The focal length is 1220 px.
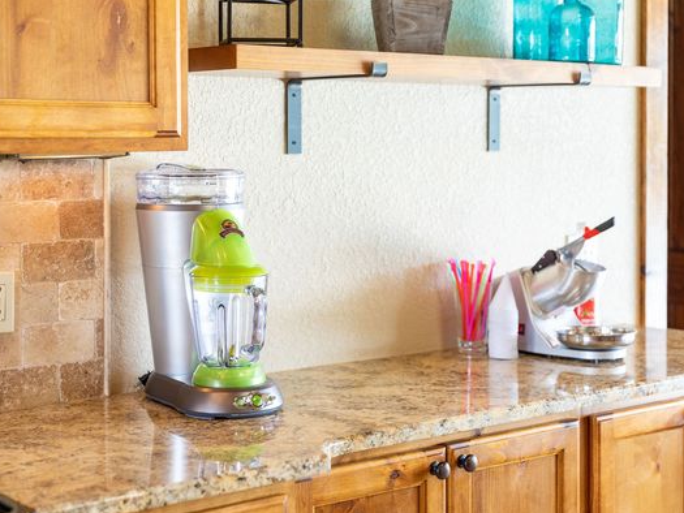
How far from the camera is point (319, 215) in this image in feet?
9.27

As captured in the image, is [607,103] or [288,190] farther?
[607,103]

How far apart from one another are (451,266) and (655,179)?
0.83 m

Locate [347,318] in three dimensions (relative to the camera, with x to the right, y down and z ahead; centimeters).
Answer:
(1, 15, 290)

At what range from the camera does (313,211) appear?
282 centimetres

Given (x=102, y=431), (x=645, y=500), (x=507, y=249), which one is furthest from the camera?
(x=507, y=249)

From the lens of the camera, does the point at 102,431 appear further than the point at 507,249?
No

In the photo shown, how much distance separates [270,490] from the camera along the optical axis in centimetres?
203

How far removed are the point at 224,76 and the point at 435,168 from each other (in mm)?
651

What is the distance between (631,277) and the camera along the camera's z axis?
3.48m

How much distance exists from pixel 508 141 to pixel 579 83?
0.33 meters

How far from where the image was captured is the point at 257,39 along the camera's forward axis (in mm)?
2570

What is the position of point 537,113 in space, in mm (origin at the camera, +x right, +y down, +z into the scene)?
(517, -377, 3216)

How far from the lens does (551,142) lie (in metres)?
3.26

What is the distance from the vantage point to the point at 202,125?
2.61 metres

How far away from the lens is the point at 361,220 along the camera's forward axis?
9.52 ft

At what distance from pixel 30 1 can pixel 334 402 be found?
0.97 meters

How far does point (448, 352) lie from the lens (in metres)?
3.04

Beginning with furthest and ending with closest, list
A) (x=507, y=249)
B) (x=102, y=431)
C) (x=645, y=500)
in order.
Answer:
(x=507, y=249) > (x=645, y=500) > (x=102, y=431)

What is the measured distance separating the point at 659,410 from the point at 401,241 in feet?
2.42

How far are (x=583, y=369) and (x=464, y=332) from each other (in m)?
0.33

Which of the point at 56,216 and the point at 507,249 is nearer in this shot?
the point at 56,216

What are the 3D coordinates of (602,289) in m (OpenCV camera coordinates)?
(0.73, 0.09, 3.41)
